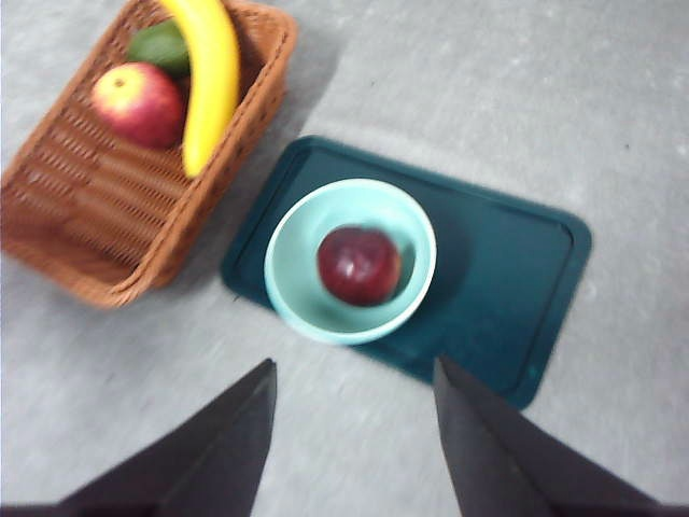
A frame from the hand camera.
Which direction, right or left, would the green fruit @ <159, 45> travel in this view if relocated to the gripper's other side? right
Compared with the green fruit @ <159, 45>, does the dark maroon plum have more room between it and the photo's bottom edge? no
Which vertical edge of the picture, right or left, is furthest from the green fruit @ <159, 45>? right
